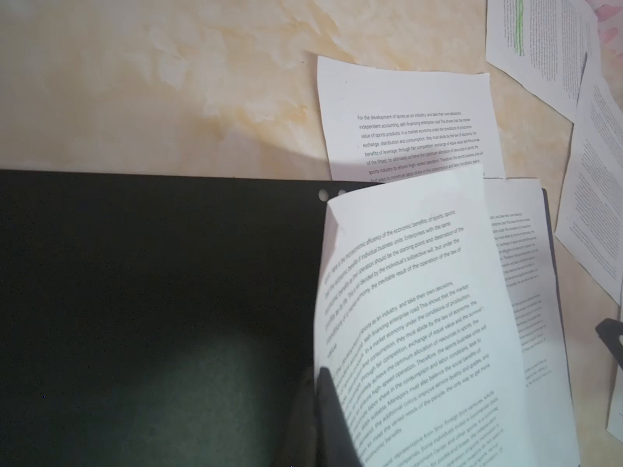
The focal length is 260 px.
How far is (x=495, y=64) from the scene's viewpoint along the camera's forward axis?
0.910 ft

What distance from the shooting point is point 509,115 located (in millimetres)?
282

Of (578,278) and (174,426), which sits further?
(578,278)

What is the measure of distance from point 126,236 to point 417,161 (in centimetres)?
20.4

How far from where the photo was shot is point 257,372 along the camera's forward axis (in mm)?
146

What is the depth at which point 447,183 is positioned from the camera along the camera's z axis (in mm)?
207

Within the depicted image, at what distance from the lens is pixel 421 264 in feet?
0.581

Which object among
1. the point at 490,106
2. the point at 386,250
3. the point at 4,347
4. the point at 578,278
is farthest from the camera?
the point at 578,278

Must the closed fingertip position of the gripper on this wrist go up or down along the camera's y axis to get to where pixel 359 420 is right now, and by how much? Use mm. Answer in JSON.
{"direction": "down", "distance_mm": 48}

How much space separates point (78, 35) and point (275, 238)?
130 millimetres

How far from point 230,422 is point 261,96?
0.174m

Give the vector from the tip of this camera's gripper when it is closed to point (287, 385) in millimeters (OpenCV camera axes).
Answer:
(-14, 32, 58)

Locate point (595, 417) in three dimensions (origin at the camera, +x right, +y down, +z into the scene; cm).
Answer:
(34.8, 21.0, 31.7)

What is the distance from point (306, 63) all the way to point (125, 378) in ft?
0.643

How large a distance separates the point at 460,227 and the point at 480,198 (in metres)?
0.050

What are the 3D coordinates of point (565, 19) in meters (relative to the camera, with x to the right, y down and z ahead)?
(0.357, -0.281, 0.362)

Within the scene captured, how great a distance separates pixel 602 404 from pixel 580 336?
0.095 m

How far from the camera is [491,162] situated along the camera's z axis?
26.0 cm

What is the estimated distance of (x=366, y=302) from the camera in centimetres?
15.1

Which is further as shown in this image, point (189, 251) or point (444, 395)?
point (444, 395)

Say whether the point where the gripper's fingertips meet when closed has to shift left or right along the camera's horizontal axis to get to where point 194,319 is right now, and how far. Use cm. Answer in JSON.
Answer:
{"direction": "left", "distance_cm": 6.0}

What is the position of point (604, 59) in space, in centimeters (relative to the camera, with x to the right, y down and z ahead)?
(47.4, -26.4, 41.8)

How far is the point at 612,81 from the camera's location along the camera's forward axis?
1.394ft

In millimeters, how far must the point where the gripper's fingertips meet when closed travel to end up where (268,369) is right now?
63

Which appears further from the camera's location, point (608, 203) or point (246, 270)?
point (608, 203)

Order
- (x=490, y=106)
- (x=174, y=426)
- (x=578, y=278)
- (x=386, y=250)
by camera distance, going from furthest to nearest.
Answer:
(x=578, y=278), (x=490, y=106), (x=386, y=250), (x=174, y=426)

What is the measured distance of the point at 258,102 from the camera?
0.160 metres
